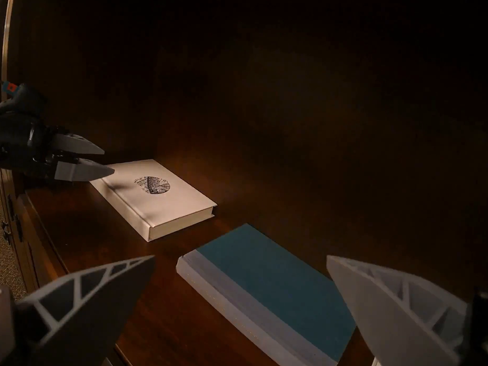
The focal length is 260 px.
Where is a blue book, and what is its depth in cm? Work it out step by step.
Location: (282, 304)
Endpoints: (209, 242), (342, 353)
Span in pixels = √((342 − 209)² + (353 − 242)²) = 173 px
Actual span ≈ 23.7 cm
Depth = focal length × actual span / span in pixels = 260 × 23.7 / 173 = 35.6 cm
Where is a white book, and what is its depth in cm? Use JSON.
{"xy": [158, 204], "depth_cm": 46.4}
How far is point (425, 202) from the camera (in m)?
0.295
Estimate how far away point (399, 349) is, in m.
0.068
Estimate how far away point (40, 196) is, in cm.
43.9
